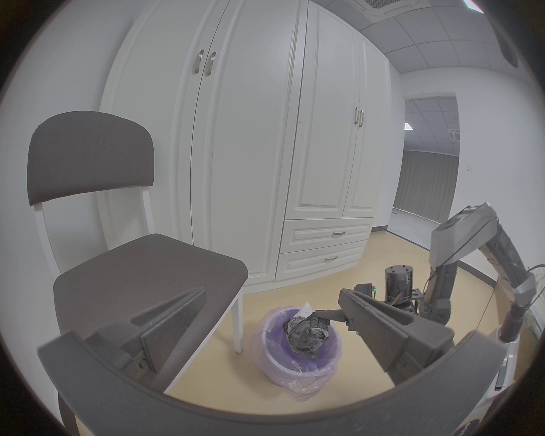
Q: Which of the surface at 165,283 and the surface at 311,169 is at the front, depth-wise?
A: The surface at 165,283 is closer.
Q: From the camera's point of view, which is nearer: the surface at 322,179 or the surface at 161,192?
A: the surface at 161,192
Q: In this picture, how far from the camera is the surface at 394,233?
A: Roughly 2.082 metres from the viewpoint.
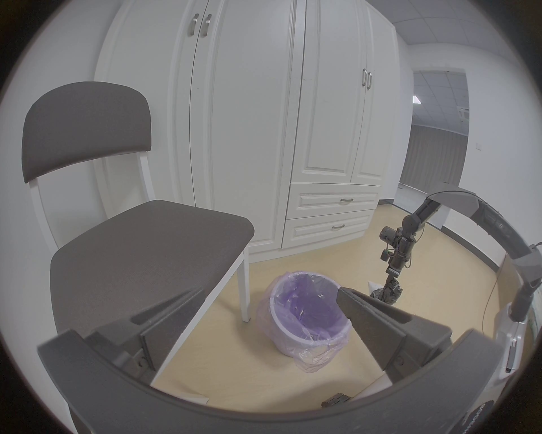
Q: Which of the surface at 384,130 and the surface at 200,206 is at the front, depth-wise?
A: The surface at 200,206 is closer.
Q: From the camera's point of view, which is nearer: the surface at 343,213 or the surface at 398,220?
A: the surface at 343,213
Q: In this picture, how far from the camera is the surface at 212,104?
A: Roughly 0.387 metres from the viewpoint.
